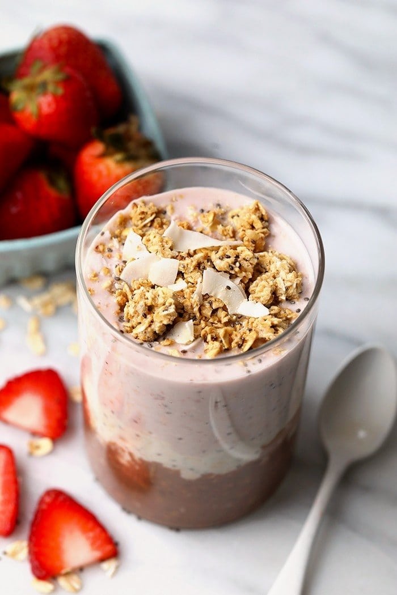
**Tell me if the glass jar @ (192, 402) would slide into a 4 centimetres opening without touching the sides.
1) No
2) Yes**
1) No

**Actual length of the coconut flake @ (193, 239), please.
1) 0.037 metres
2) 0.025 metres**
2) 0.025 metres

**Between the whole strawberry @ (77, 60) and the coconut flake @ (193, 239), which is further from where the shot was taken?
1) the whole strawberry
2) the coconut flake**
1) the whole strawberry

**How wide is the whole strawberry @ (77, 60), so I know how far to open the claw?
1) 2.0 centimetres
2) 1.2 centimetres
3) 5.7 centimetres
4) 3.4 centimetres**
4) 3.4 centimetres

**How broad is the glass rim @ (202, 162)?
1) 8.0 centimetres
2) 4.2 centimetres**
1) 8.0 centimetres

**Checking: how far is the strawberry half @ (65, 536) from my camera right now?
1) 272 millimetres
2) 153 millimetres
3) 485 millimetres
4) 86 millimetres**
3) 485 millimetres

